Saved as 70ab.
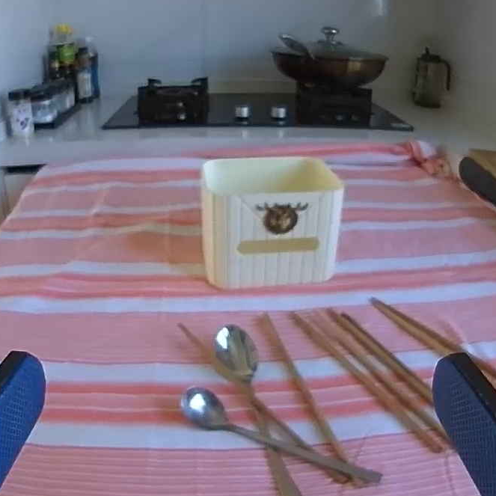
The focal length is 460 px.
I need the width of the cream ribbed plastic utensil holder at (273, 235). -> My estimate is 16.3 cm.
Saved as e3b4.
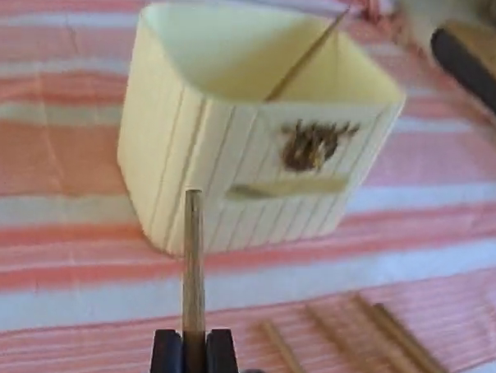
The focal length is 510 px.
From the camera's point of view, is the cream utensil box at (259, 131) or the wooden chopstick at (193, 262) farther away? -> I think the cream utensil box.
